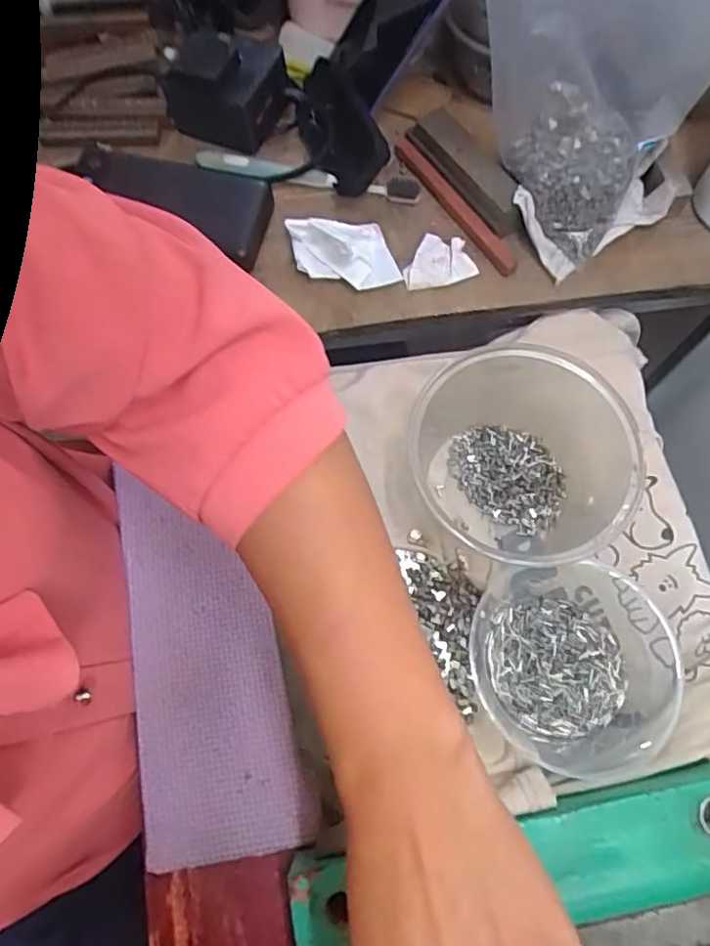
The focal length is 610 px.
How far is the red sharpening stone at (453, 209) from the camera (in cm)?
46.3
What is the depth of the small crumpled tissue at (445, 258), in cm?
45.1
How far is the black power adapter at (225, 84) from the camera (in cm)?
48.2
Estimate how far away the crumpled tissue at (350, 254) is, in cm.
44.3
